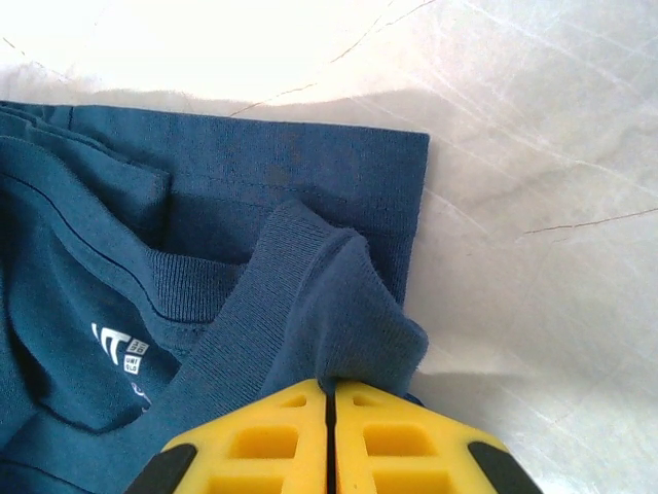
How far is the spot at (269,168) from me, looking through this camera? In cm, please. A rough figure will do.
12
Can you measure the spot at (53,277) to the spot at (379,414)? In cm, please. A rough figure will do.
14
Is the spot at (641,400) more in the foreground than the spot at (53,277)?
Yes.
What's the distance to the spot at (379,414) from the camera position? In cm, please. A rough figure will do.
7
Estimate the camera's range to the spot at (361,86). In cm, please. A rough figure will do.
11
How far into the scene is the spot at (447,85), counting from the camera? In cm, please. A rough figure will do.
11
